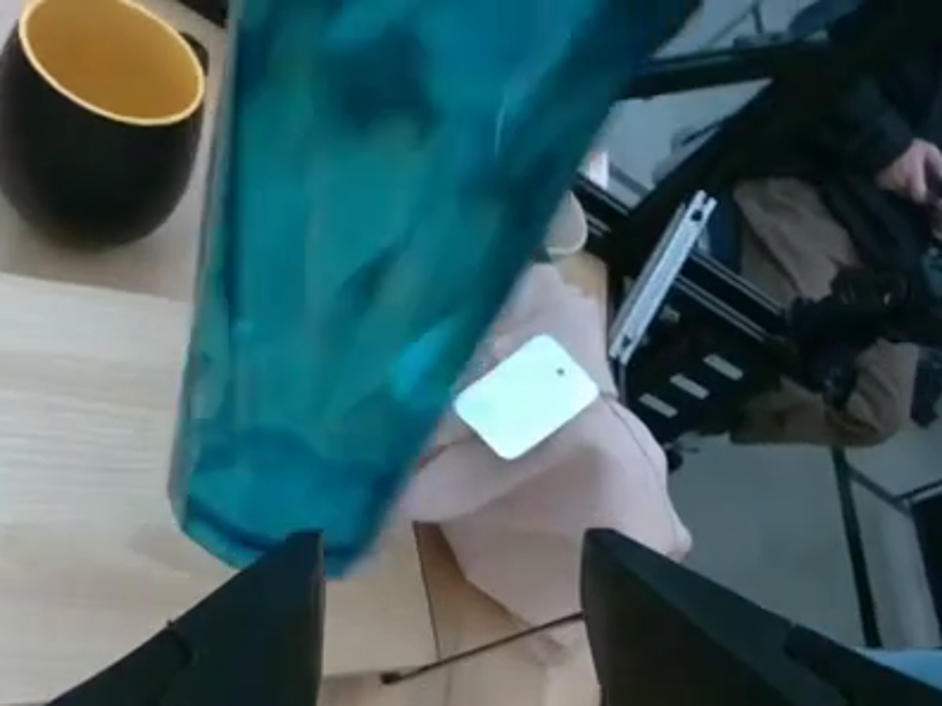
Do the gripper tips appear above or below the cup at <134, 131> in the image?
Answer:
Below.
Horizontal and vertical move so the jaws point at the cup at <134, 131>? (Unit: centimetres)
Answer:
left: 13.0, then up: 6.7
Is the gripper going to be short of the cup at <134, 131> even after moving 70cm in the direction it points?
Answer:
No.
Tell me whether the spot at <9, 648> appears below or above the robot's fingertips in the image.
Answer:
Below.
